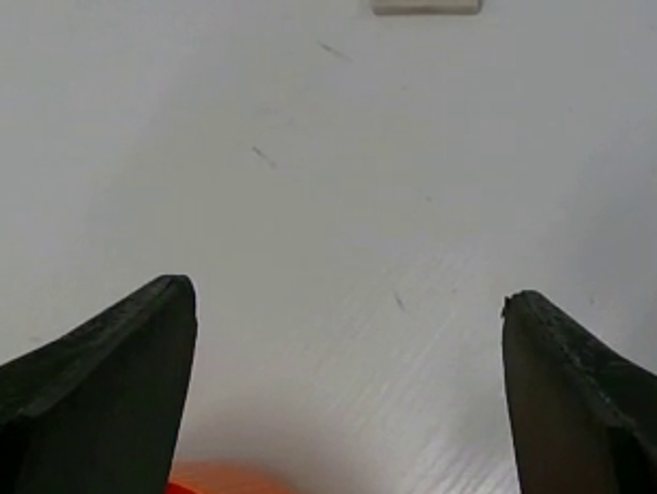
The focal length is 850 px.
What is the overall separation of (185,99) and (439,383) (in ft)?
0.653

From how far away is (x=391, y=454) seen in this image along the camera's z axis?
1.258ft

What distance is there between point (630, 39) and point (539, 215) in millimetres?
95

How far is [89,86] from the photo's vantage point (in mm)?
468

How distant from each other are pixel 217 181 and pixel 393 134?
0.094 metres

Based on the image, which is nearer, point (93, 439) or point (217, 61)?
point (93, 439)

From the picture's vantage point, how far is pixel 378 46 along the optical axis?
16.63 inches

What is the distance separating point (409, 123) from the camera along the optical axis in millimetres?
410

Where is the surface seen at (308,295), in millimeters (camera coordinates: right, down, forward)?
(-9, 23, 409)

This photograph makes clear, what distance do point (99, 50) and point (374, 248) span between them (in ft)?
0.645

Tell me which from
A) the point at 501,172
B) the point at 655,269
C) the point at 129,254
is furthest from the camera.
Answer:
the point at 129,254

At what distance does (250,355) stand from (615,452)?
342 millimetres

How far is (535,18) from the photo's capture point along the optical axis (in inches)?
15.80

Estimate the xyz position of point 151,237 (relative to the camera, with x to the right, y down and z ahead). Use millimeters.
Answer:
(-90, -5, 439)

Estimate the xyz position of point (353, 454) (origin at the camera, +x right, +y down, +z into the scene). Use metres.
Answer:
(0.012, 0.094, 0.389)

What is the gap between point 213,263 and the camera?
0.427 m

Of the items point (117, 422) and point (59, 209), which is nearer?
point (117, 422)

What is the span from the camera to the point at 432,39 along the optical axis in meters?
0.415

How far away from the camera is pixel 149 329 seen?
126mm

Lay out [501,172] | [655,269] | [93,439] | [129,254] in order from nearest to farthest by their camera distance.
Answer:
[93,439]
[655,269]
[501,172]
[129,254]

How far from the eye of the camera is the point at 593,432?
0.084 meters

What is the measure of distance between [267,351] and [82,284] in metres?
0.109

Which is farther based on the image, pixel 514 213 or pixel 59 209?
pixel 59 209
